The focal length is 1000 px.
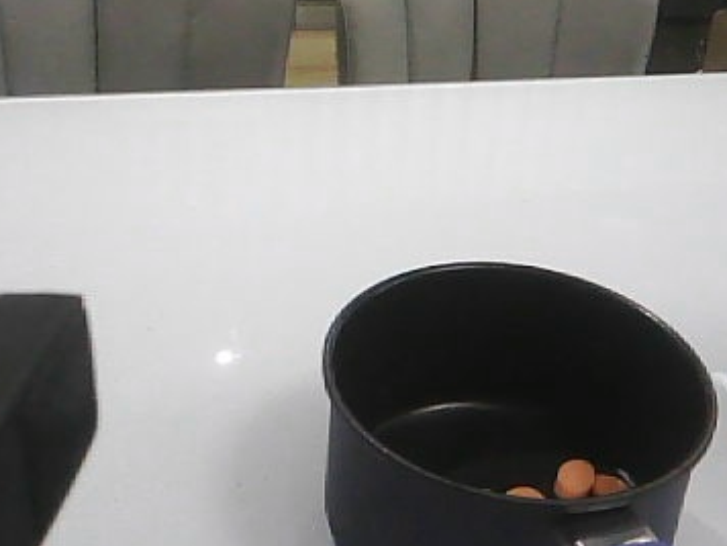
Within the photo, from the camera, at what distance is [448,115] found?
36.07 inches

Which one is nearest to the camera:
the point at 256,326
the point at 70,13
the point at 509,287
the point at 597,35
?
the point at 509,287

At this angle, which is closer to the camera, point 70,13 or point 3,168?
point 3,168

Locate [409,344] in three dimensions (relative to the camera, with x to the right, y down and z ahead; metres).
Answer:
(0.024, 0.036, 0.517)

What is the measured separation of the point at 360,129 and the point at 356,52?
0.436 metres

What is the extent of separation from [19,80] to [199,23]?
0.236 m

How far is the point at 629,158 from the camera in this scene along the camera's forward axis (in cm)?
86.1

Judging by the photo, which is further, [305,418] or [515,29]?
[515,29]

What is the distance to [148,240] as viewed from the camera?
691mm

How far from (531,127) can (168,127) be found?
0.324 m

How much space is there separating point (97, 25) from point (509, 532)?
1.103 m

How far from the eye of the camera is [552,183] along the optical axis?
80.8 centimetres

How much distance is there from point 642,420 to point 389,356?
12.6 cm

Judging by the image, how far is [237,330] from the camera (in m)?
0.607

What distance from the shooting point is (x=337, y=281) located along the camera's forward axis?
0.661 metres

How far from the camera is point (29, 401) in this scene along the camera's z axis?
90 millimetres

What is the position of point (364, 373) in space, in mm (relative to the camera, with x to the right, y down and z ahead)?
(1, 48, 500)

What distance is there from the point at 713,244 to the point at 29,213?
49.2 centimetres

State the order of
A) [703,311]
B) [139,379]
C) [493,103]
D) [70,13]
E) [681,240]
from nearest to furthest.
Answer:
[139,379] → [703,311] → [681,240] → [493,103] → [70,13]

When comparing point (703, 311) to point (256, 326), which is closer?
point (256, 326)

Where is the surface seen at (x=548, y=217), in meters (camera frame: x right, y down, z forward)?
(0.140, -0.041, 0.756)

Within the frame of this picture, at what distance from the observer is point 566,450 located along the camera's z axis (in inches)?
20.55

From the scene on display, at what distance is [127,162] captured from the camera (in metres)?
0.791
